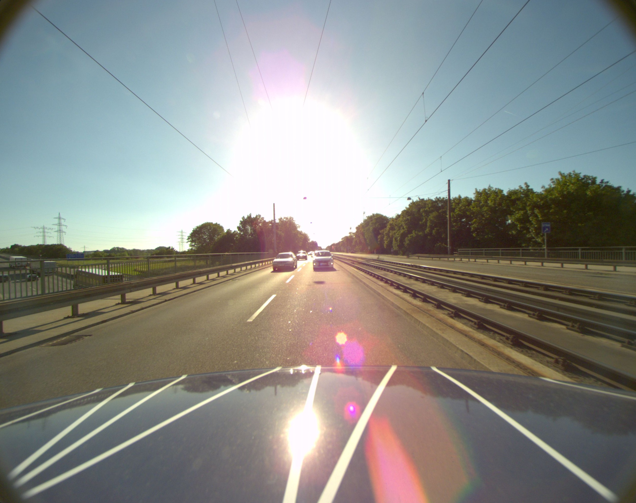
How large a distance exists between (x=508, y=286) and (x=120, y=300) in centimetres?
1357

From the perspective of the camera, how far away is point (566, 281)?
33.2 ft

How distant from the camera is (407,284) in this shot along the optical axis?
9.89 metres

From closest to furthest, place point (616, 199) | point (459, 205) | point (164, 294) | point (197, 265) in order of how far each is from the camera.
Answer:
point (164, 294), point (197, 265), point (616, 199), point (459, 205)

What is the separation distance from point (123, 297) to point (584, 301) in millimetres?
13181

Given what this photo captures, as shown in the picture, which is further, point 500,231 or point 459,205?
point 459,205

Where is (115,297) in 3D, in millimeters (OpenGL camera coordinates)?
(-5761, -1229, -6309)

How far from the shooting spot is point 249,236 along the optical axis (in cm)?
5216

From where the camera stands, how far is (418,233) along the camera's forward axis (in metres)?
43.7

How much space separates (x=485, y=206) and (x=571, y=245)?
11133mm

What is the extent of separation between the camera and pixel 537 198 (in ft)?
71.0

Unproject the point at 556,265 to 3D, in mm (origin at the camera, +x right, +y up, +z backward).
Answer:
(18280, -907, -17197)

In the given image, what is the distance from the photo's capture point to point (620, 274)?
12.0m

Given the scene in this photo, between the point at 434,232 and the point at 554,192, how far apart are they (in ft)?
60.1

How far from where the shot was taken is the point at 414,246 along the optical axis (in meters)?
46.6

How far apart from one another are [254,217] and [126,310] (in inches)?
1961

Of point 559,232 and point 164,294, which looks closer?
point 164,294

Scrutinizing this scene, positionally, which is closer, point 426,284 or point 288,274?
point 426,284

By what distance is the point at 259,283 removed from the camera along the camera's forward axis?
11.9 meters

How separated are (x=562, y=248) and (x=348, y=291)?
23752 millimetres

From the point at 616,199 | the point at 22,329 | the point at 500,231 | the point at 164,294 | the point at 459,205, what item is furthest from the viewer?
the point at 459,205

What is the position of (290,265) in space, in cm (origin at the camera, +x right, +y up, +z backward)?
(-230, -89, -1802)

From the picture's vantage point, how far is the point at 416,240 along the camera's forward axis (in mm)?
44461
